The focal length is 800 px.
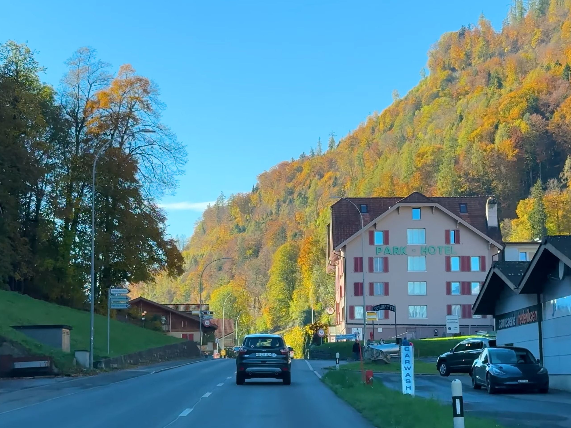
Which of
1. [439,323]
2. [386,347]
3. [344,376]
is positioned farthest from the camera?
[439,323]

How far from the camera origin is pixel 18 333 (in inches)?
1400

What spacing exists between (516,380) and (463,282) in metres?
53.3

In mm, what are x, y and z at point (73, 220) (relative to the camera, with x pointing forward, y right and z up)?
(58376, -15476, -458)

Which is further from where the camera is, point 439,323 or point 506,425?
point 439,323

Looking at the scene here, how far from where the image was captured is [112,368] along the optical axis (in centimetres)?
4014

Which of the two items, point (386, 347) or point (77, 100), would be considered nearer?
point (386, 347)

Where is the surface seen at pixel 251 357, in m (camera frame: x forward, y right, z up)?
(27.08, -1.16, -4.89)

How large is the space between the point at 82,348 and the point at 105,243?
53.5 ft

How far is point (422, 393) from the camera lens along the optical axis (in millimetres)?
24237

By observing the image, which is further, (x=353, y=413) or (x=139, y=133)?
(x=139, y=133)

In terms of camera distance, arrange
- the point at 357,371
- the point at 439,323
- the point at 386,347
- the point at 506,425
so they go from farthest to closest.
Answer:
1. the point at 439,323
2. the point at 386,347
3. the point at 357,371
4. the point at 506,425

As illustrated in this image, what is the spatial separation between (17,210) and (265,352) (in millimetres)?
33565

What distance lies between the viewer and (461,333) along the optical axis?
246 ft

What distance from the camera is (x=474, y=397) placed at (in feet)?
75.1

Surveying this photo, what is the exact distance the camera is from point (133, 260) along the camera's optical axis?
2246 inches

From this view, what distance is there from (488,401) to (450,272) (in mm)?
56473

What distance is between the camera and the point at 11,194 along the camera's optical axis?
52232 millimetres

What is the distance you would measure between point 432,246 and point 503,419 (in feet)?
203

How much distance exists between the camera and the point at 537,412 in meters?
18.1

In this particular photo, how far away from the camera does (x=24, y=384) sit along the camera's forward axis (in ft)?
91.9

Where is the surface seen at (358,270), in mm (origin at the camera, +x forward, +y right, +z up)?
(76813, 7016, -5503)

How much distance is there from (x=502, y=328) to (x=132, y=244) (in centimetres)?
3035
